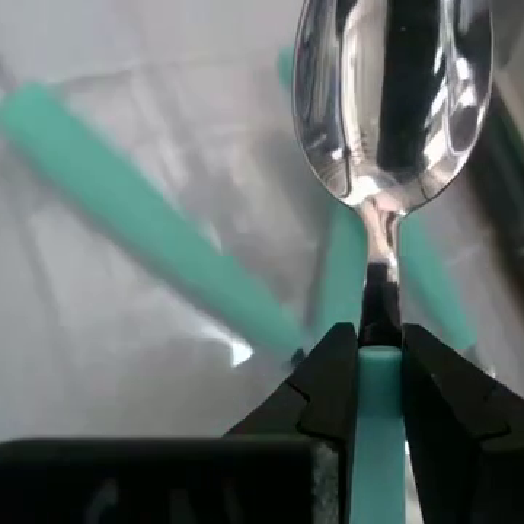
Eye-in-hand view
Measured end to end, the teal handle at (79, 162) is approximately 12 cm.
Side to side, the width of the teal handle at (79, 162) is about 2 cm.
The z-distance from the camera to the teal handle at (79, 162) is 15 cm.
